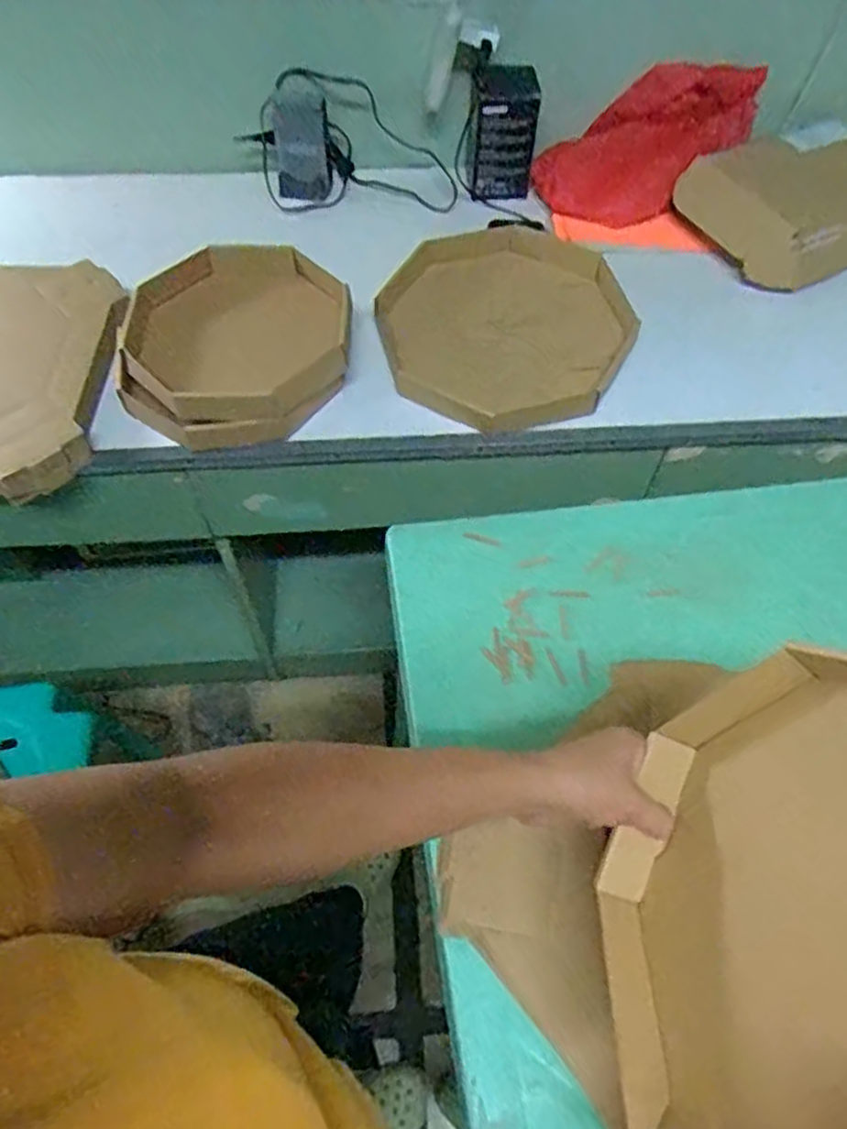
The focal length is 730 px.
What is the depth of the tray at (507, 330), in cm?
91.1
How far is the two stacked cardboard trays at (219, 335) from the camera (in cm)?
83.7
